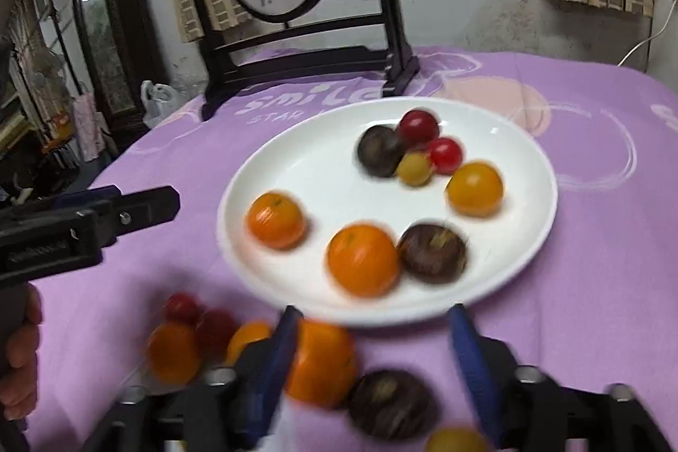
Which side of the image would the purple cloth @ 655,286 move toward on its way to the dark wrinkled fruit @ 433,252, the left or the right?
=> left
Does the dark wrinkled fruit @ 433,252 span less than 20 millimeters in width?
=> No.
To reach the dark wrinkled fruit @ 433,252, which way would the white plate @ 312,163 need to slide across the image, right or left?
=> right
In this photo, would you say the white plate @ 312,163 is down or up from the purple cloth @ 655,286?
=> up
Down or up in the picture: which way must the white plate @ 312,163 go to end up at the dark wrinkled fruit @ 433,252?
=> down
